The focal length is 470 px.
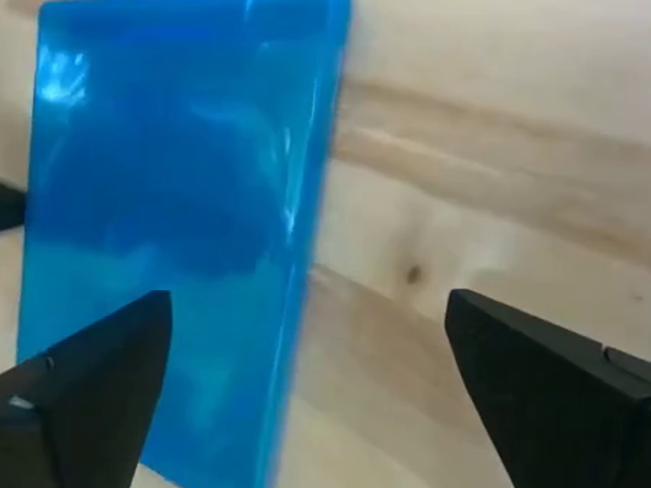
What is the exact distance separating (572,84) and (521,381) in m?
0.07

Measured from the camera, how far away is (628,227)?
0.12m

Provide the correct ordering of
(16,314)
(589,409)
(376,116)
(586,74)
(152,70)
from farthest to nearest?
(16,314) > (152,70) > (376,116) > (586,74) > (589,409)

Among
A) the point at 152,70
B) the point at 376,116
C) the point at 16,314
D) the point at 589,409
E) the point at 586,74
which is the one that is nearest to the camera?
the point at 589,409

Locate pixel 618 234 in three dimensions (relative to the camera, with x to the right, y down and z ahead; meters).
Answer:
(0.068, -0.002, 0.116)

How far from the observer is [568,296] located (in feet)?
0.40

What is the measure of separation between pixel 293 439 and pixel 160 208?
94mm

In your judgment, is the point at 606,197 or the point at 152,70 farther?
the point at 152,70

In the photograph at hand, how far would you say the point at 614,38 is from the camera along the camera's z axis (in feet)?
0.37

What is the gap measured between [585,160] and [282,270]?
8.7 centimetres

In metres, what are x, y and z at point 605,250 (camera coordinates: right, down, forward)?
(0.065, 0.001, 0.117)

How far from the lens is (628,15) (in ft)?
0.37

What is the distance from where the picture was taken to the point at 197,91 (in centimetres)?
16.1

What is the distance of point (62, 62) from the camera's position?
7.25 inches

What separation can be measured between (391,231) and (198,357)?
83mm

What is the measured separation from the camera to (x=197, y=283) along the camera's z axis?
0.17 meters

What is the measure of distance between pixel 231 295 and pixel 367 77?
3.25 inches

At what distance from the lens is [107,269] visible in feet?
0.60

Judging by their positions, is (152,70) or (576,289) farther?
(152,70)

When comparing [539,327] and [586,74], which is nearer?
[539,327]

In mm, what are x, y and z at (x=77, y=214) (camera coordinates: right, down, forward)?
(-104, -12, 186)

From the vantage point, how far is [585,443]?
0.236 feet

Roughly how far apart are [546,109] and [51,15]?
19.4 centimetres
